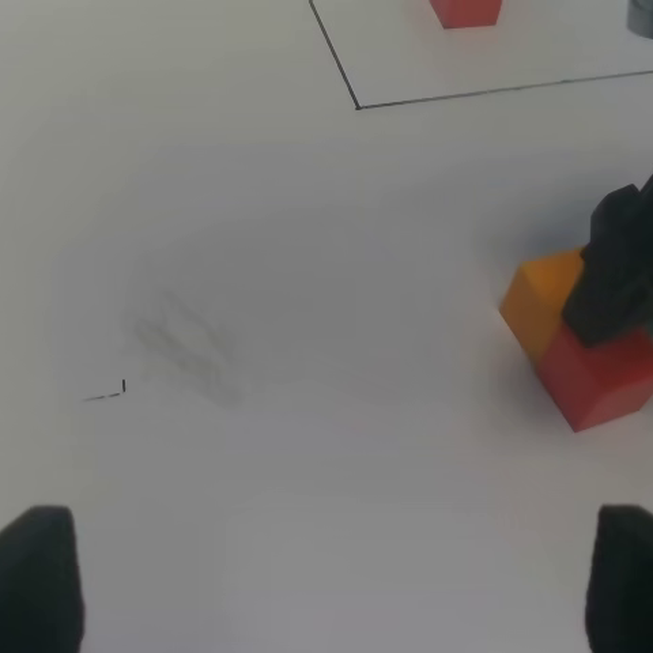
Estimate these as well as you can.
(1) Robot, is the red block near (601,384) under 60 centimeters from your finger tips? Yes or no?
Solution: Yes
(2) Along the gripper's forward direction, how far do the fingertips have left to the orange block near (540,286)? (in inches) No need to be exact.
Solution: 10 inches
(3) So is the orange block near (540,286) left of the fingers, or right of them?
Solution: Right
